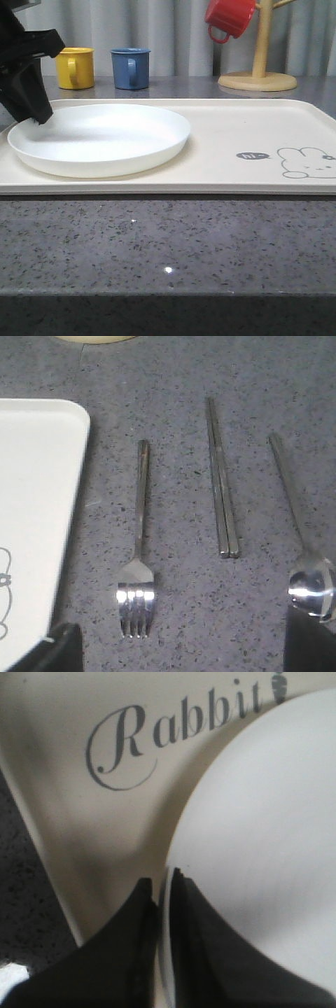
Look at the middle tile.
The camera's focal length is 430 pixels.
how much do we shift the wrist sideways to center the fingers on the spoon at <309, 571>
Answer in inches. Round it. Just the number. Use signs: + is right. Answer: +3
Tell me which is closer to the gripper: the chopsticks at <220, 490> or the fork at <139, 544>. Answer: fork
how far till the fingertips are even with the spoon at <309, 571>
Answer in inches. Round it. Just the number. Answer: 7
